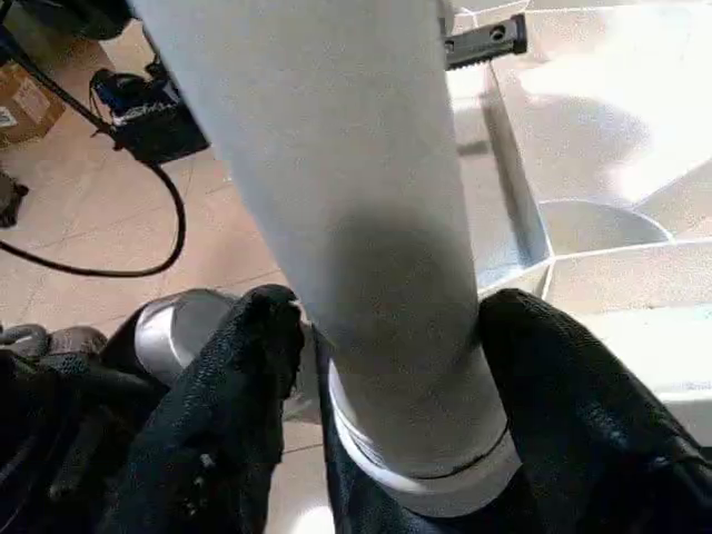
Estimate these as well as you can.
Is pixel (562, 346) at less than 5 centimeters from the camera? no
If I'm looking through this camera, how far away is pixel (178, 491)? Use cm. Depth: 5.8 centimeters.
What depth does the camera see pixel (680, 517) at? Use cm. Looks like 5.2 centimeters.
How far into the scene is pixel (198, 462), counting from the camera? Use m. It's 0.061 meters away.
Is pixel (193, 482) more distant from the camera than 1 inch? yes
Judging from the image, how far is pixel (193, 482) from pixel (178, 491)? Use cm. approx 0.2 centimeters
